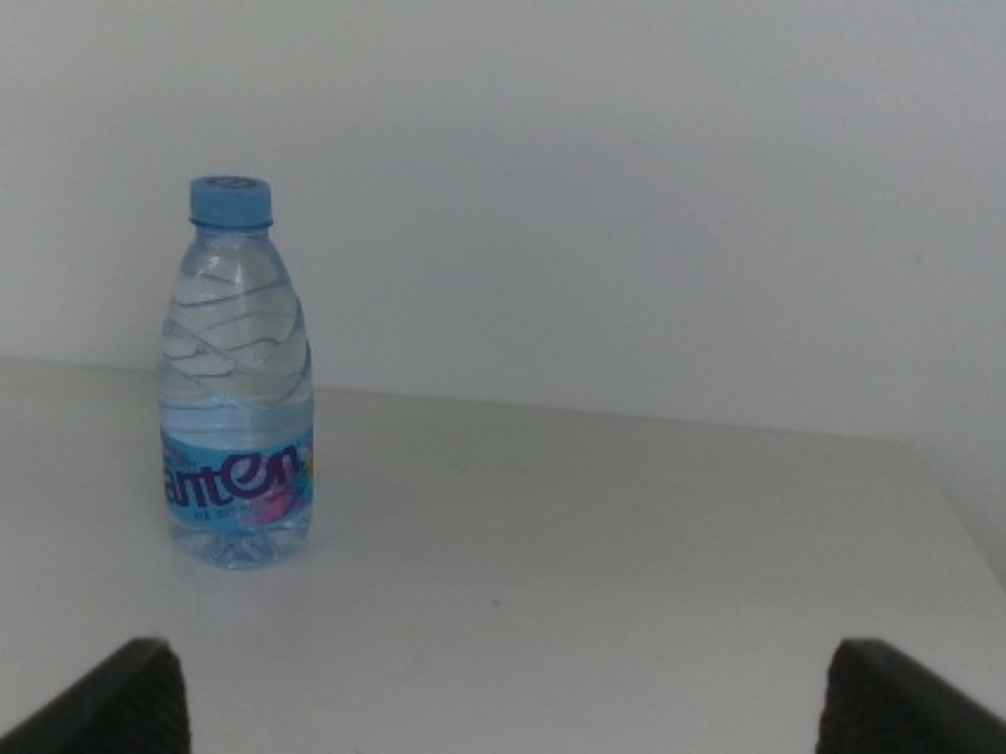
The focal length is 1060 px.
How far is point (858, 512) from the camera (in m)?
0.57
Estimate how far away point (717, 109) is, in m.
0.59
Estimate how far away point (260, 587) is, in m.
0.47
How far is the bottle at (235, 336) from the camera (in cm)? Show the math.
Real size ≈ 17.0 cm
Opposite edges: (235, 177), (235, 566)
Size in the image = 566 - 177 = 389 px
Depth = focal length × real size / size in the image = 1060 × 17.0 / 389 = 46.3 cm
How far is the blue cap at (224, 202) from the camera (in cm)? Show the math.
Real size ≈ 3.1 cm
Opposite edges: (192, 202), (269, 202)
Size in the image = 269 - 192 = 77 px
Depth = focal length × real size / size in the image = 1060 × 3.1 / 77 = 42.7 cm
